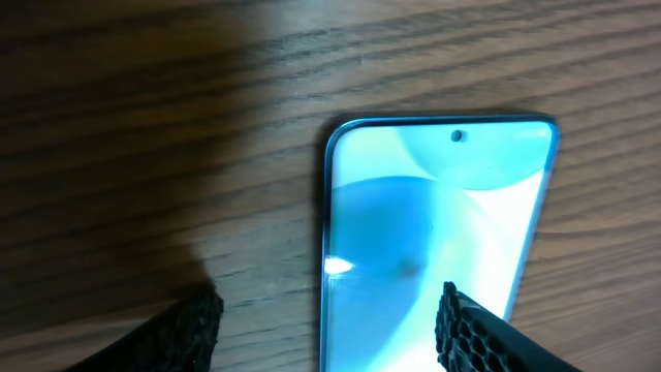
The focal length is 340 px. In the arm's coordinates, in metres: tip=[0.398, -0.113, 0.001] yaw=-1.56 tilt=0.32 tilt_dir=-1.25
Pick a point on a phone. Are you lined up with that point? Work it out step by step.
Phone: at (437, 179)
Going straight down, the gripper lands at: (321, 290)
Offset right in the picture ≈ 0.033 m
Offset up in the picture ≈ 0.034 m
Picture right, in the arm's axes = (cos(yaw), sin(yaw)) = (cos(-1.56), sin(-1.56)) = (0.011, -1.000)
Picture up, in the arm's axes = (-sin(yaw), cos(yaw)) = (1.000, 0.011)
Move = offset right * picture right + offset up * picture up = 0.033 * (0.011, -1.000) + 0.034 * (1.000, 0.011) = (0.034, -0.033) m
New position = tip + move = (0.398, -0.113) + (0.034, -0.033) = (0.432, -0.146) m
Length of the move = sqrt(0.034^2 + (-0.033)^2) = 0.047 m
Lined up (within 0.02 m)? 0.047 >= 0.02, so no
